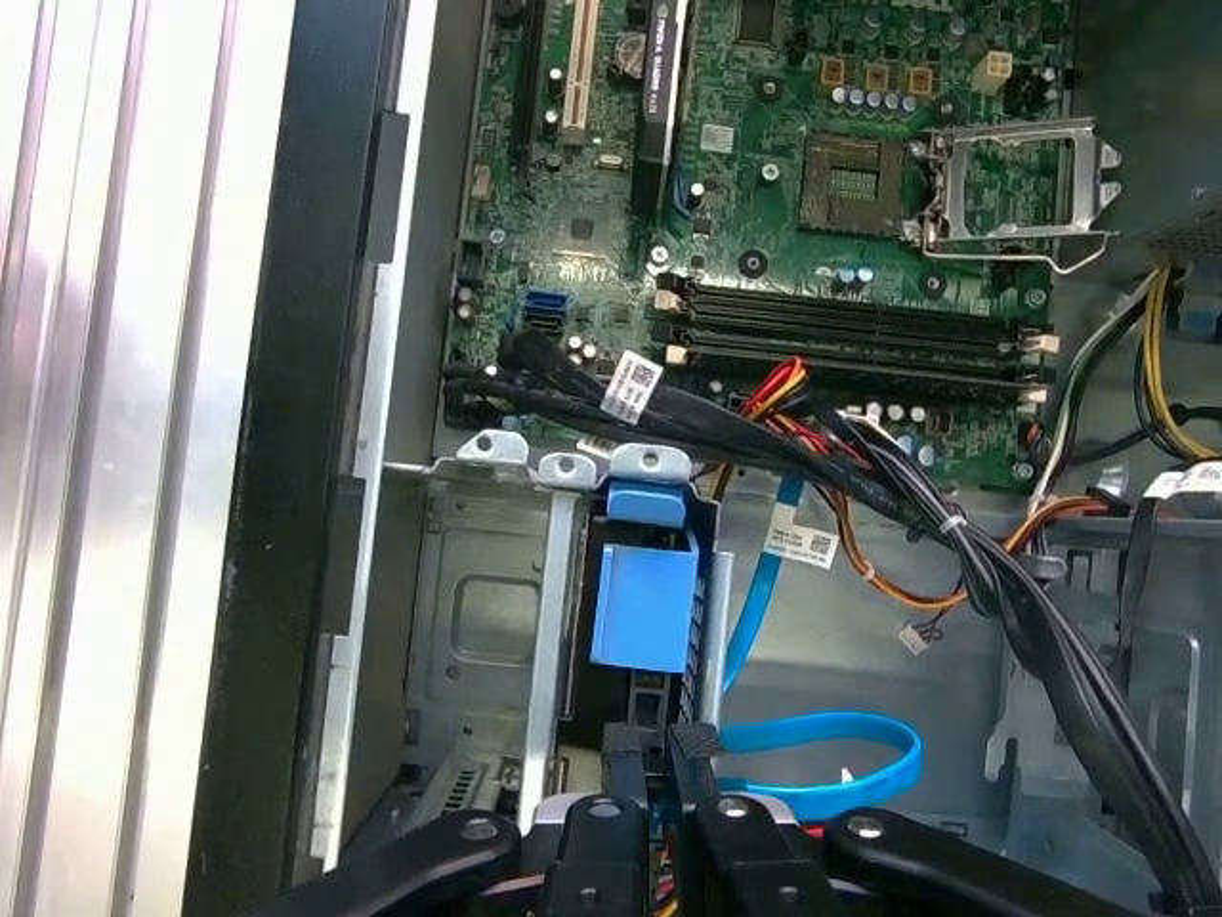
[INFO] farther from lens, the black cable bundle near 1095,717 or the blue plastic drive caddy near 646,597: the black cable bundle
